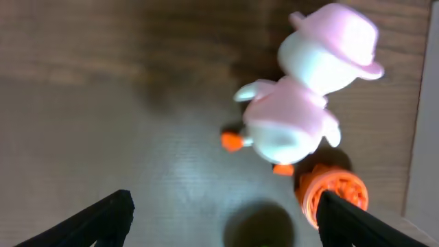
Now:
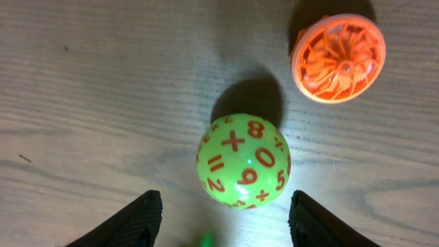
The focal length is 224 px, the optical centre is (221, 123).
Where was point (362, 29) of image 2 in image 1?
[349, 180]
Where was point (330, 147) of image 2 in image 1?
out of view
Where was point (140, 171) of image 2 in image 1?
out of view
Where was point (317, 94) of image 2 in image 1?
hidden
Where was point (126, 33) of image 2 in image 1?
[157, 188]
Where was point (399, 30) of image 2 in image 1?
[368, 168]
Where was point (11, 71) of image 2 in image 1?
[30, 232]
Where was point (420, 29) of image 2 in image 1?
[380, 166]
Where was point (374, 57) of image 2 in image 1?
[361, 197]
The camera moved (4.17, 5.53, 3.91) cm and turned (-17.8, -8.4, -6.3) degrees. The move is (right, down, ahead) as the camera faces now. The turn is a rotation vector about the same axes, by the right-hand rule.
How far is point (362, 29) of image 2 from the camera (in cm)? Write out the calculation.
In image 1: (349, 180)
Lens distortion: small
With the camera's turn undone = (349, 180) rotated by (17.8, 8.4, 6.3) degrees = (386, 128)
Parallax in y = 128 - 29 = 99 px
Pixels from centre = 128 - 123 = 5 px
Depth = (focal length * move down - pixels from centre * move ahead) / parallax = (224 * 5.53 - 5 * 3.91) / 99 = (1238.72 - 19.55) / 99 = 1219.17 / 99 = 12.3 cm
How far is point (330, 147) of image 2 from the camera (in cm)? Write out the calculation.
In image 1: out of view, so can't triangulate
Estimated depth ≈ 18.4 cm
